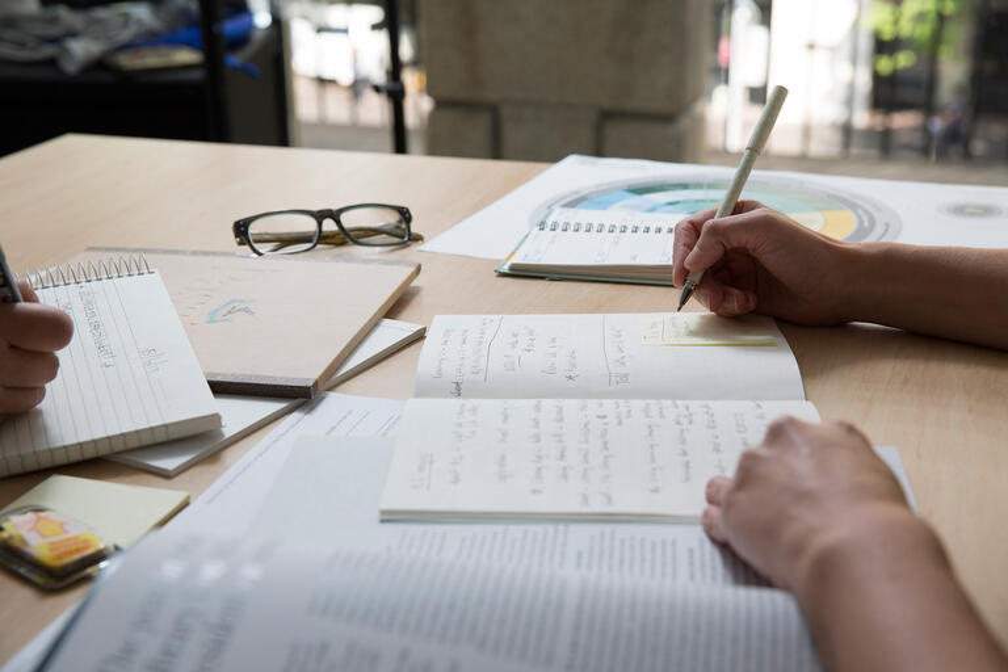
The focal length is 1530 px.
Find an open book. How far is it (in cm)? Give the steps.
Location: (586, 416)
Edge pixels: (397, 444), (798, 381)
Span in the image = sqrt((798 - 397)**2 + (444 - 381)**2) = 406 px
Physical span ~ 20.3 cm
Distance = focal length * physical span / span in the image = 1530 * 20.3 / 406 = 76.5 cm
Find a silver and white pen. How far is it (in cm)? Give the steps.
Location: (742, 173)
Edge pixels: (679, 310), (781, 87)
Span in the image = sqrt((781 - 679)**2 + (310 - 87)**2) = 245 px
Physical span ~ 15.0 cm
Distance = focal length * physical span / span in the image = 1530 * 15.0 / 245 = 93.7 cm
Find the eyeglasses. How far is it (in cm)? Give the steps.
Location: (326, 229)
Edge pixels: (234, 232), (411, 221)
Span in the image = sqrt((411 - 234)**2 + (232 - 221)**2) = 177 px
Physical span ~ 12.5 cm
Distance = focal length * physical span / span in the image = 1530 * 12.5 / 177 = 108.1 cm
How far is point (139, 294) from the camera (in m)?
0.888
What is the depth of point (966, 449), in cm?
75.6
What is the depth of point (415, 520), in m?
0.696
